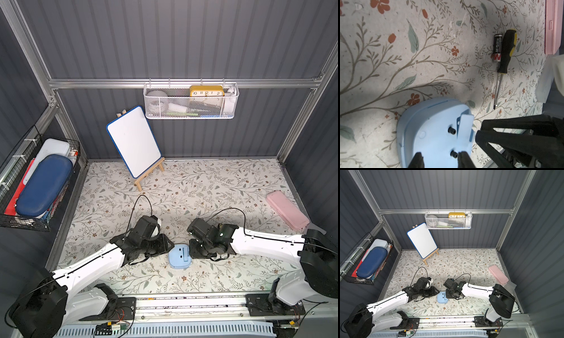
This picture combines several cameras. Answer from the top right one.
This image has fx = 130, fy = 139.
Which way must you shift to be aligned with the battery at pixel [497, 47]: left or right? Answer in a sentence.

The battery at pixel [497, 47] is positioned to the gripper's right.

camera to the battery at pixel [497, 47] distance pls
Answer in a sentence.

From where the picture was taken, the battery at pixel [497, 47] is about 9.2 in away.

